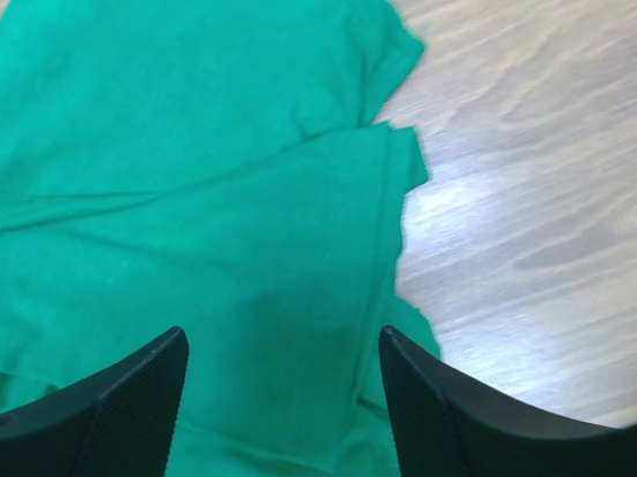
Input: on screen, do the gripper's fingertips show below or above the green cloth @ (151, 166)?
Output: The gripper's fingertips appear below the green cloth @ (151, 166) in the 2D image.
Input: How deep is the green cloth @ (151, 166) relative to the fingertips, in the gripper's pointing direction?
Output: Approximately 92 mm.
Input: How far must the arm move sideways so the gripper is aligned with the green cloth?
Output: My estimate is 61 mm left.
